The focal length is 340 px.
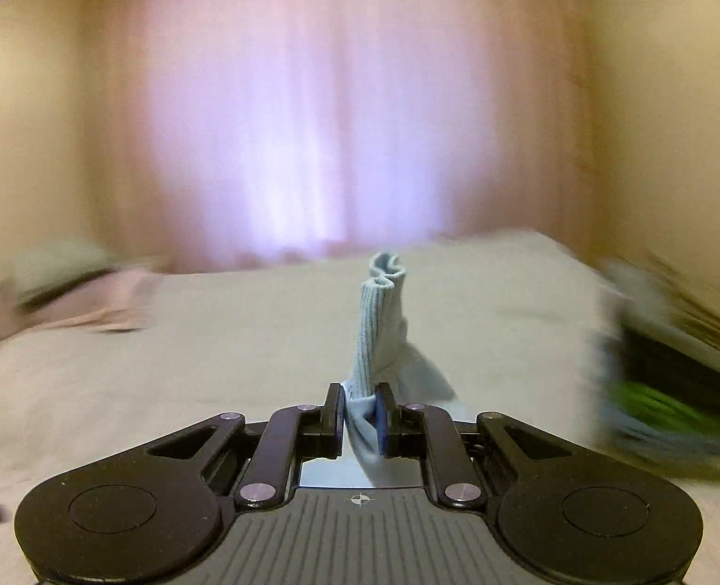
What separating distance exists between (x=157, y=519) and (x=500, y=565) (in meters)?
0.057

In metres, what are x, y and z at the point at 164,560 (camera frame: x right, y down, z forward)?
(-0.029, 0.039, 0.034)

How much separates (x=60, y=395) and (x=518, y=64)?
6.206 feet

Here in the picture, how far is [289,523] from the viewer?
4.9 centimetres

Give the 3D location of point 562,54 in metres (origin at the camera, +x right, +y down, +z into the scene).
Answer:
(0.921, -1.103, 1.117)

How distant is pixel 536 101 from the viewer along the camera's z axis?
123.1cm

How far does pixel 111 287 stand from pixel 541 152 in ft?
5.656

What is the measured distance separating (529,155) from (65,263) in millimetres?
1800

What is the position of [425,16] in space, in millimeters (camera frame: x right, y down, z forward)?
(276, -1166, 1111)

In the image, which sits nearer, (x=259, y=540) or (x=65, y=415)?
(x=259, y=540)

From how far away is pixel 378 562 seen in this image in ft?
0.133

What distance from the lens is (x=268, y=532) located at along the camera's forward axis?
46 mm

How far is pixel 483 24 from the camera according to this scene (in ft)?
3.619

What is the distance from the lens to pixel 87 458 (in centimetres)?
37.0

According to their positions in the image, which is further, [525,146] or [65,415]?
[525,146]

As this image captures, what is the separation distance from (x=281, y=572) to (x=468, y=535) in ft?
0.100

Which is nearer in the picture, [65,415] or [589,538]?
[589,538]

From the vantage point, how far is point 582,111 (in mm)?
1218

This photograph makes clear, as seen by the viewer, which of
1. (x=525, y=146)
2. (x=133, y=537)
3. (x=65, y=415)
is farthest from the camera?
(x=525, y=146)

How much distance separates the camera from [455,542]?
0.044 metres

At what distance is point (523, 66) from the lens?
3.842ft

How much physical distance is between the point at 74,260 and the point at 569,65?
2.092 m

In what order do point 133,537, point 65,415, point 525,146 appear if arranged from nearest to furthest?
point 133,537 < point 65,415 < point 525,146
